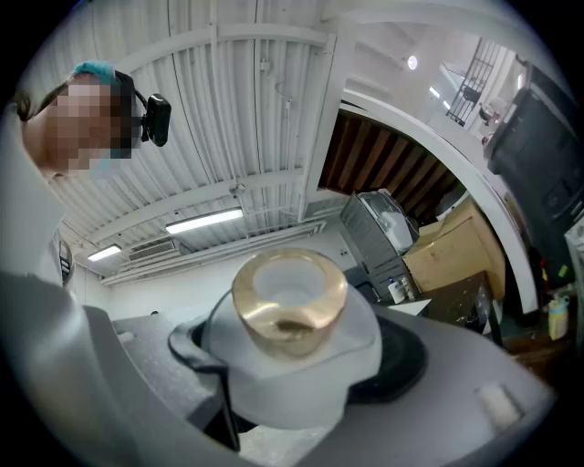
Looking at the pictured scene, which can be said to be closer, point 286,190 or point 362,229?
point 362,229

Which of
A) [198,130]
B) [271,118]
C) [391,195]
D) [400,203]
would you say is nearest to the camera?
[198,130]

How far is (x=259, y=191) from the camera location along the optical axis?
7.234ft

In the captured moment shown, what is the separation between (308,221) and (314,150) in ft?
5.51

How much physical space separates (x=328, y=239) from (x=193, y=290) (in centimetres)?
334.9

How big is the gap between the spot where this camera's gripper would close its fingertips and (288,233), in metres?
2.83

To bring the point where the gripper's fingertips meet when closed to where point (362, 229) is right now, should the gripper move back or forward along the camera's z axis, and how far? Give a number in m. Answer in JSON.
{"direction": "forward", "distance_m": 1.406}

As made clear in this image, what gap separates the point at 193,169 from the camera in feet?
4.73

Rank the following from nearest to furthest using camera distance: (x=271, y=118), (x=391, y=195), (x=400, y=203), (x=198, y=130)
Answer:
1. (x=198, y=130)
2. (x=271, y=118)
3. (x=391, y=195)
4. (x=400, y=203)

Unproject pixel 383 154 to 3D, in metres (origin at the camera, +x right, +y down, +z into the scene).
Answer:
(1.290, -1.125, 1.617)

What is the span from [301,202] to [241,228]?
55.02 inches

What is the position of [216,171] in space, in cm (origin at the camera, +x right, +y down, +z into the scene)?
(-103.6, -82.0, 162.7)

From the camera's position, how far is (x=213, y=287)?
2541 millimetres

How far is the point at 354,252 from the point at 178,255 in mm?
3906

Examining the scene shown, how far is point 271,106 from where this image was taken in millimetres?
1183

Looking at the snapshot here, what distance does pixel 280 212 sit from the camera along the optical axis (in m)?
2.87

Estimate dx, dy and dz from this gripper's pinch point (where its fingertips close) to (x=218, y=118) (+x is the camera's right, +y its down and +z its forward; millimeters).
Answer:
(-777, -1251, 977)

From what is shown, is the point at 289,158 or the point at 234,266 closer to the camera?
the point at 289,158

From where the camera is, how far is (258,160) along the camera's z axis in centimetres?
172.1

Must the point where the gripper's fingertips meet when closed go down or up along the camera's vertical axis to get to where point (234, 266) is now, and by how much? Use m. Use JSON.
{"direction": "down", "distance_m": 0.690}

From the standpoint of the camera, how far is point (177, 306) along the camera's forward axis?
221.4 centimetres

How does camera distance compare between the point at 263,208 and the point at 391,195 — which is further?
the point at 263,208

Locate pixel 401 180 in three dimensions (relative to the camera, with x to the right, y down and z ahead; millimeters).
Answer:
(1707, -833, 1771)

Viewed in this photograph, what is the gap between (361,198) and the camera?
1.45m

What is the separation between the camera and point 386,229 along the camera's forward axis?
1264 mm

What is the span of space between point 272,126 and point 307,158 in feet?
1.99

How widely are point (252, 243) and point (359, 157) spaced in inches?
96.70
